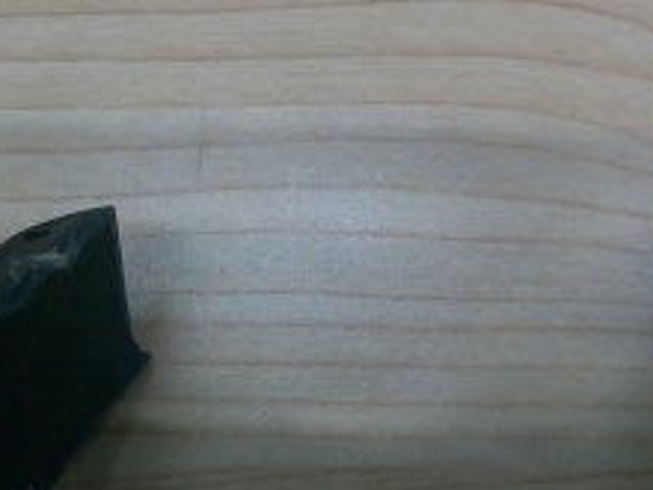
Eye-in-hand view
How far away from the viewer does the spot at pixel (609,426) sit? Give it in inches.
I'd say 3 in.

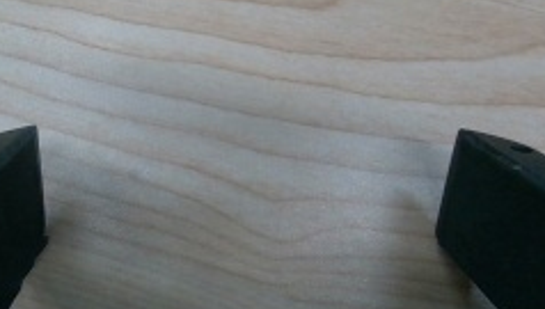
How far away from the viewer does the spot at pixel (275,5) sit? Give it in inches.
I'd say 5 in.

